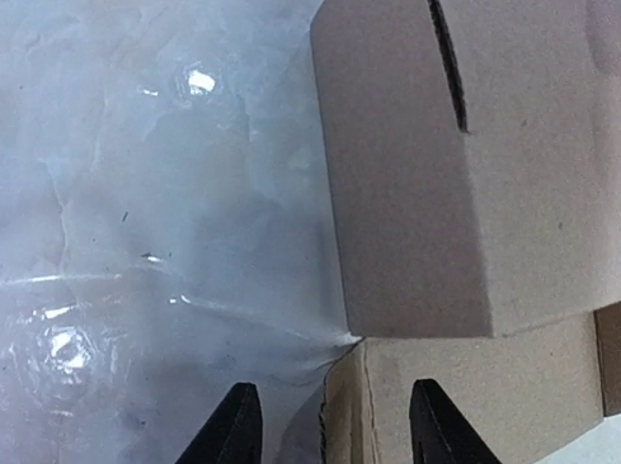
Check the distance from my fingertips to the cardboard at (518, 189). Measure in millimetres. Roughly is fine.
61 mm
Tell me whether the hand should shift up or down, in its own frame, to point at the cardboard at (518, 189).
up
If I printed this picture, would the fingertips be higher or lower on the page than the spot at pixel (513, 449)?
higher
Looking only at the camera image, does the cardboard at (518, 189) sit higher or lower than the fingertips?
higher
